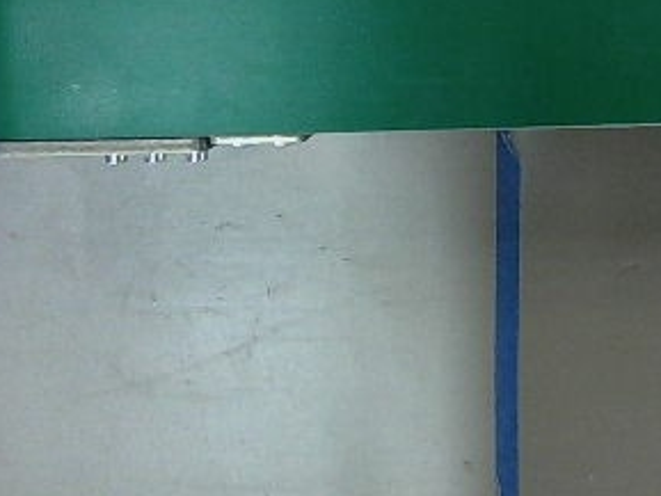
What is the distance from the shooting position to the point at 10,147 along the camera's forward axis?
0.385 metres

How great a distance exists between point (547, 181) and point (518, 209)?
0.67 inches

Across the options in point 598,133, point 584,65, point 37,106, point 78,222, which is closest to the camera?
point 584,65

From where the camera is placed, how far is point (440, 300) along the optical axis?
45.6 cm

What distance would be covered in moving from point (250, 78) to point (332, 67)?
29 mm

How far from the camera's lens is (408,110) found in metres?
0.365

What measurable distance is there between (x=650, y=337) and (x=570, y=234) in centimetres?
5.8

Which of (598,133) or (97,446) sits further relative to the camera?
(97,446)

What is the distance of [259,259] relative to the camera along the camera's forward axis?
0.460m

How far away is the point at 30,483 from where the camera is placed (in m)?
0.495

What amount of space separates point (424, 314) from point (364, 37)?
142 millimetres

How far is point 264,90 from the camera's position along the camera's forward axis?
0.369 metres

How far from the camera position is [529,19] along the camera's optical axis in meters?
0.353

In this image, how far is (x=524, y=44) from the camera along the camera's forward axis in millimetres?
355

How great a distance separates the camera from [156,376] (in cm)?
47.7

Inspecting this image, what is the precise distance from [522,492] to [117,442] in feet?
0.587

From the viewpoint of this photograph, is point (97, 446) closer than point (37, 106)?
No

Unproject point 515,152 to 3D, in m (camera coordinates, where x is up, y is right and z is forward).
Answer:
(0.040, 0.077, 0.437)

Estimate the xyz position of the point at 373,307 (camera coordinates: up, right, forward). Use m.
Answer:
(-0.025, 0.019, 0.459)

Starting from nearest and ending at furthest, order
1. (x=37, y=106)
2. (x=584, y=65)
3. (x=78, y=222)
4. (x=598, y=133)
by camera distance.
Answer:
1. (x=584, y=65)
2. (x=37, y=106)
3. (x=598, y=133)
4. (x=78, y=222)

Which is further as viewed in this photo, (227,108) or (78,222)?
(78,222)

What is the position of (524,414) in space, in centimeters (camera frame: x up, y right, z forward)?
(-7.3, 8.5, 46.3)

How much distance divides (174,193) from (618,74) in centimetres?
19.7
